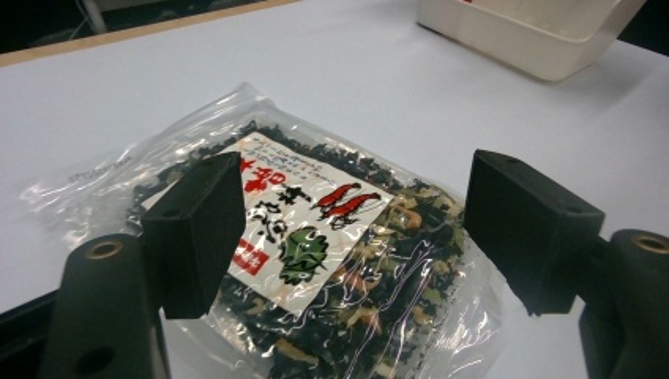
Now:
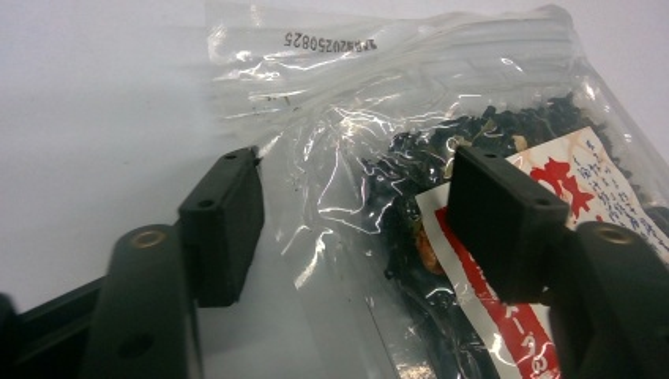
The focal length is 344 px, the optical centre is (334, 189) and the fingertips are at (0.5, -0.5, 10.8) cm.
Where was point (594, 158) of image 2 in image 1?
[258, 144]
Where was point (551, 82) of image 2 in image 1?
[240, 122]
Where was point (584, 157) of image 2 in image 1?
[252, 146]
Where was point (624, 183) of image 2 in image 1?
[280, 146]
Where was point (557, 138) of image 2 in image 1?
[230, 145]
